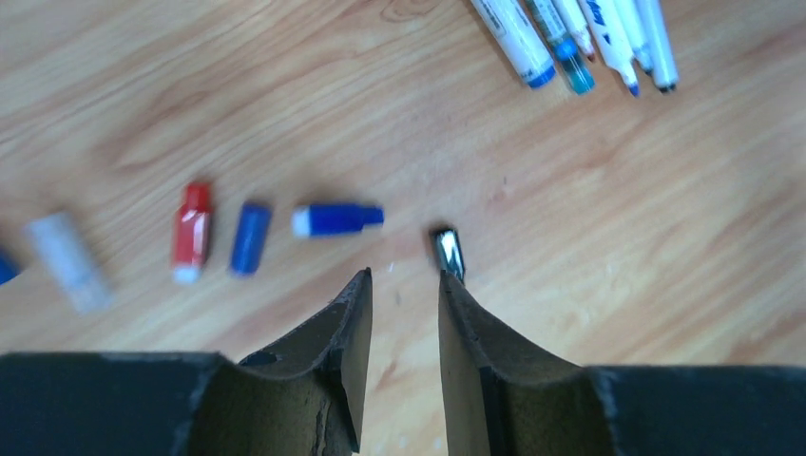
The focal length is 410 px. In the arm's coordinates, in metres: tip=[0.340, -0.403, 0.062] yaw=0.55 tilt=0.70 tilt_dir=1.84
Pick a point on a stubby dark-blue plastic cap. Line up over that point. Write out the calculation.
Stubby dark-blue plastic cap: at (256, 214)
Where the gripper would land: (382, 243)
Error right in the picture ~ -0.055 m
Error up in the picture ~ 0.018 m
Picture right, in the arm's axes = (cos(yaw), sin(yaw)) = (cos(0.55), sin(0.55)) = (0.853, 0.523)
Picture up, in the arm's axes = (-sin(yaw), cos(yaw)) = (-0.523, 0.853)
Move = error right * picture right + error up * picture up = -0.055 * (0.853, 0.523) + 0.018 * (-0.523, 0.853) = (-0.056, -0.013) m
Target = tip + move = (0.340, -0.403) + (-0.056, -0.013) = (0.284, -0.416) m
Length of the move = sqrt((-0.056)**2 + (-0.013)**2) = 0.057 m
Lined up already (within 0.02 m)? 0.057 >= 0.02, so no
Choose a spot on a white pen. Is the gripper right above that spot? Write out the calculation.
White pen: at (608, 47)
Where the gripper would land: (382, 243)
Error right in the picture ~ 0.106 m
Error up in the picture ~ 0.093 m
Picture right, in the arm's axes = (cos(yaw), sin(yaw)) = (cos(0.55), sin(0.55)) = (0.853, 0.523)
Picture up, in the arm's axes = (-sin(yaw), cos(yaw)) = (-0.523, 0.853)
Move = error right * picture right + error up * picture up = 0.106 * (0.853, 0.523) + 0.093 * (-0.523, 0.853) = (0.042, 0.135) m
Target = tip + move = (0.340, -0.403) + (0.042, 0.135) = (0.382, -0.268) m
Length of the move = sqrt(0.042**2 + 0.135**2) = 0.141 m
Lined up (within 0.02 m)? 0.141 >= 0.02, so no
